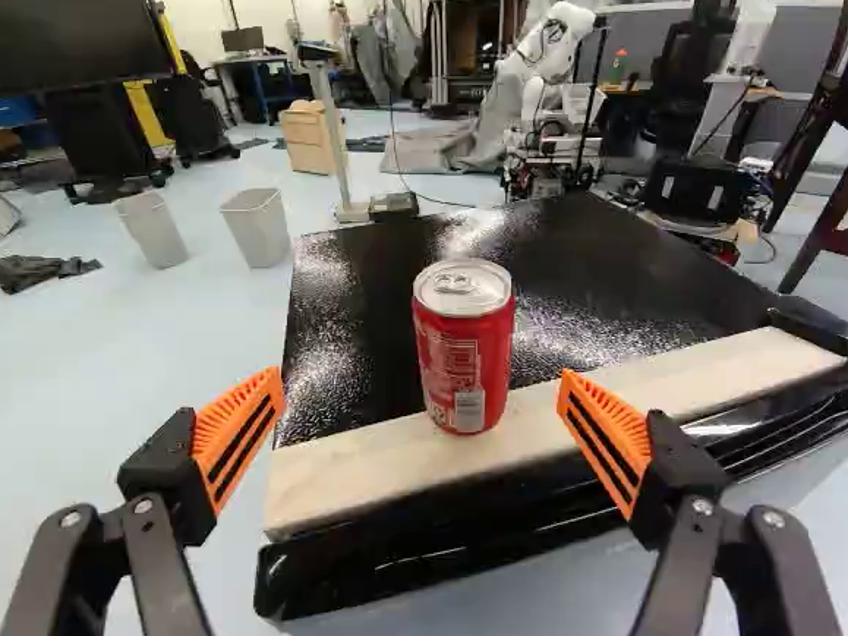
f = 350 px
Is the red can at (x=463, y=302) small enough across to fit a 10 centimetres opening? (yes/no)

Yes.

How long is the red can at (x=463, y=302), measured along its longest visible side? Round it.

About 11 centimetres.

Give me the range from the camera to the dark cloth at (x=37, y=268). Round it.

About 204 centimetres.

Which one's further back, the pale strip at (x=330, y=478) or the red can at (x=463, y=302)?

The pale strip.

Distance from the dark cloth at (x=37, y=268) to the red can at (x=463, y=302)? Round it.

About 300 centimetres.

